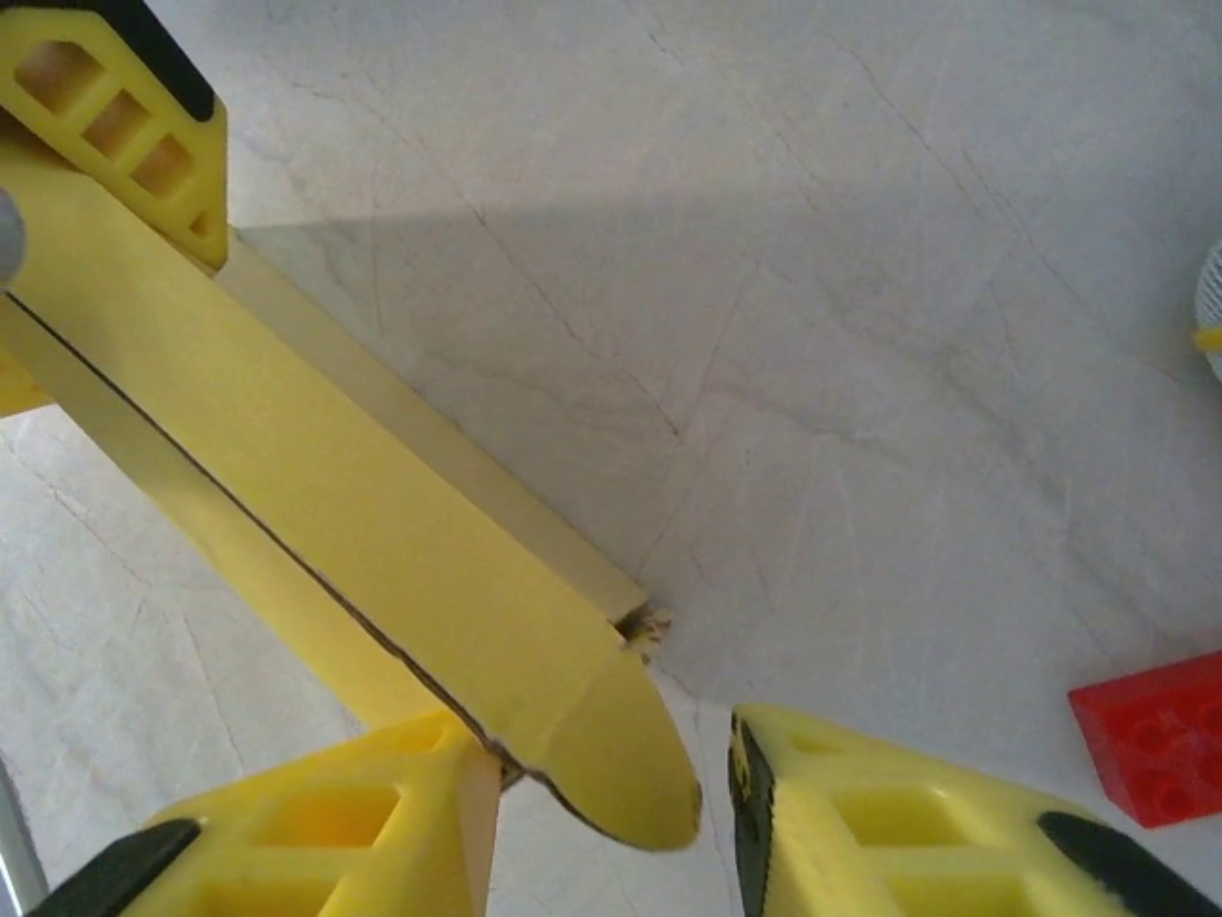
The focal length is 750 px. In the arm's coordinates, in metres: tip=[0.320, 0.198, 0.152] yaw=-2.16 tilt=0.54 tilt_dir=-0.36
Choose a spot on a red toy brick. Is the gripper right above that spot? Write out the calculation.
Red toy brick: at (1152, 725)
Spot straight below the gripper: (622, 725)
Error right in the picture ≈ 0.123 m
Error up in the picture ≈ -0.028 m
Picture right, in the arm's axes = (cos(yaw), sin(yaw)) = (cos(-2.16), sin(-2.16)) = (-0.556, -0.831)
Picture up, in the arm's axes = (-sin(yaw), cos(yaw)) = (0.831, -0.556)
Move = error right × picture right + error up × picture up = 0.123 × (-0.556, -0.831) + (-0.028) × (0.831, -0.556) = (-0.092, -0.087) m
Target = tip + move = (0.320, 0.198) + (-0.092, -0.087) = (0.228, 0.111) m
Length of the move = √((-0.092)² + (-0.087)²) = 0.127 m
Lined up (within 0.02 m)? 0.127 ≥ 0.02, so no
